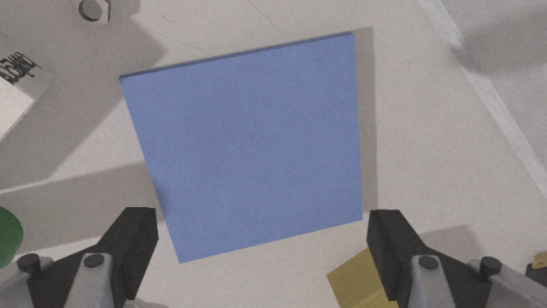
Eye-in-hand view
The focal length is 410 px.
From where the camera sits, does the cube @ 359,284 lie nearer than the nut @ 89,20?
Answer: No
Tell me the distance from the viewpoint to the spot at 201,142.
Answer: It's roughly 0.195 metres from the lens.
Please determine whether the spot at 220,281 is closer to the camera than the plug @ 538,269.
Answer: Yes
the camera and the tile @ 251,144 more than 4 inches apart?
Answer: Yes
